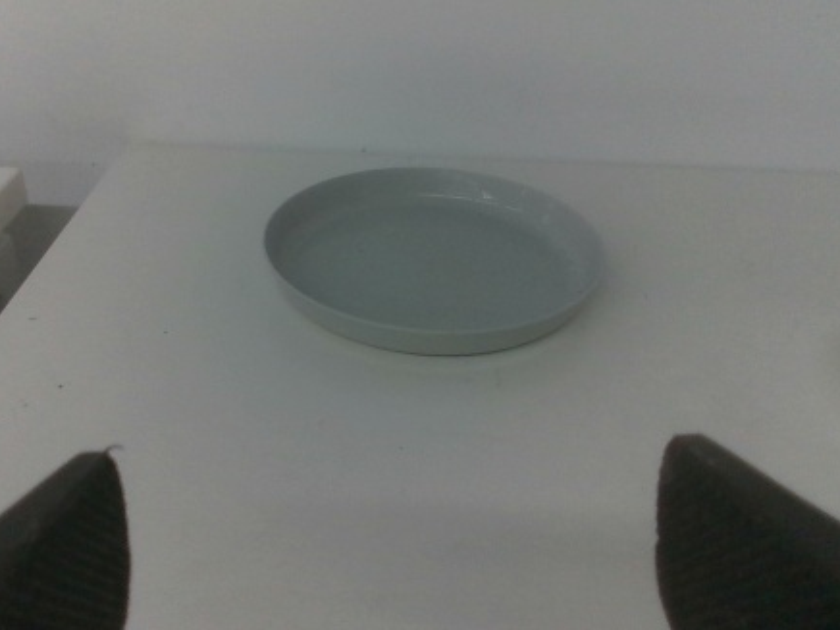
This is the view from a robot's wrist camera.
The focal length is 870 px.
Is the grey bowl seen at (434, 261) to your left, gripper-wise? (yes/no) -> no
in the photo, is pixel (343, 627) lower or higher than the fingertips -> lower
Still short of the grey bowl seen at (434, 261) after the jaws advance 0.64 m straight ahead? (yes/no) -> no
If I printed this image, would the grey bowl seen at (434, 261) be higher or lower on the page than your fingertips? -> higher
